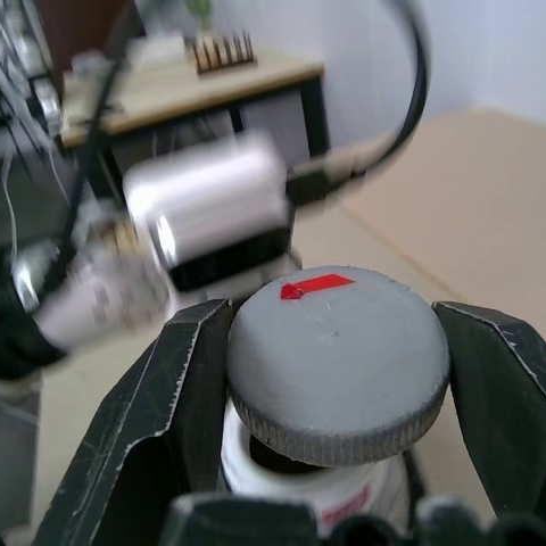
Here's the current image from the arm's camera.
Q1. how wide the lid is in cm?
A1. That'd be about 4.2 cm.

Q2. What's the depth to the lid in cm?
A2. The lid sits about 8.7 cm away.

